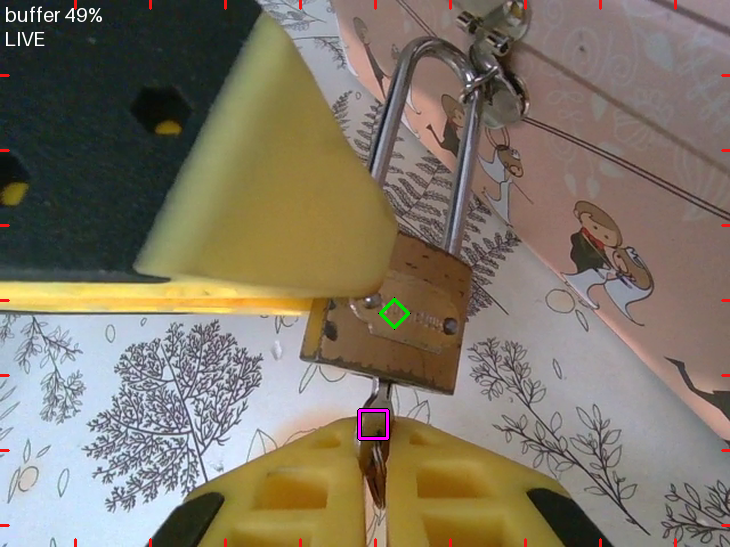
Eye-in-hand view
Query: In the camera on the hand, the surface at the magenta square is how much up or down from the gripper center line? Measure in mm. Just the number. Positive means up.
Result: 12
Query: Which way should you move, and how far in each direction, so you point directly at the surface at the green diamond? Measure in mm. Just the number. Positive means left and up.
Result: (-3, 33)
